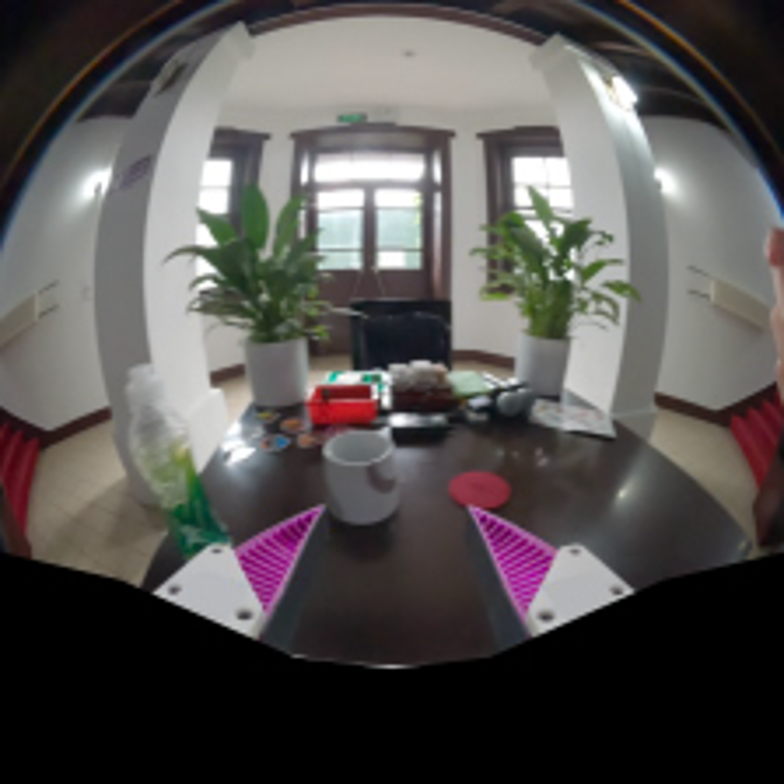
breadth of the white mug @ (362,477):
3 in
the white mug @ (362,477) depth value:
13 in
range to the dark round table @ (386,579):
11 in
